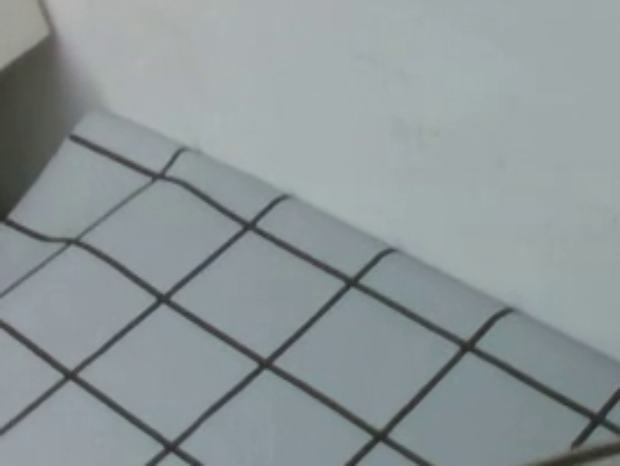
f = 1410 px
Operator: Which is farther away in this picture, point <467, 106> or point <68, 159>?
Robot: Point <68, 159>
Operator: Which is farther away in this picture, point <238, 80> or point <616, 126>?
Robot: Point <238, 80>
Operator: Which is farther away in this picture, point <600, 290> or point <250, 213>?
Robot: Point <250, 213>
